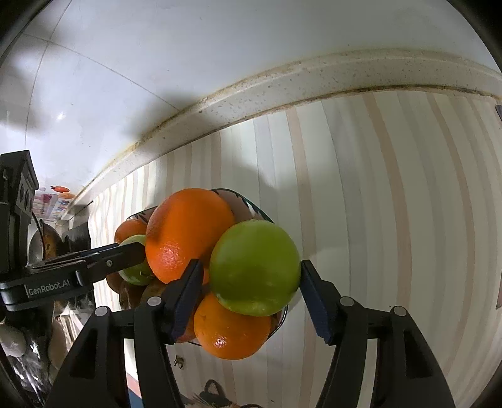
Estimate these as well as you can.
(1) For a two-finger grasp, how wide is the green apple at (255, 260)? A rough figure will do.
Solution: 5 centimeters.
